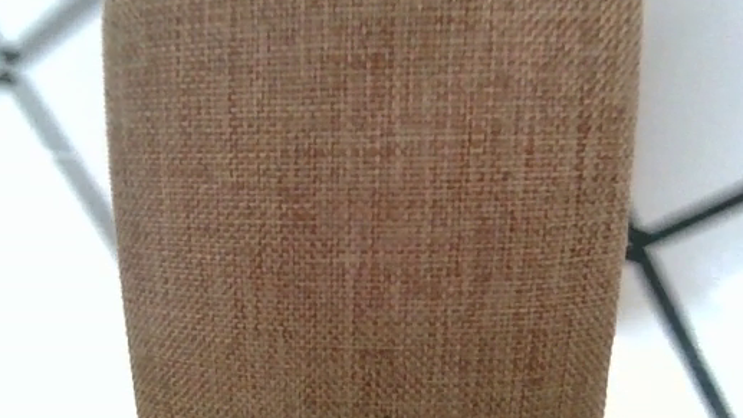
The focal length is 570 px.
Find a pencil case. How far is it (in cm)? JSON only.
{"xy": [374, 197], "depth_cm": 6.0}
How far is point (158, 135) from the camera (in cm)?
6.2
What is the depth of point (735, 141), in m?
0.103
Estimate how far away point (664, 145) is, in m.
0.105
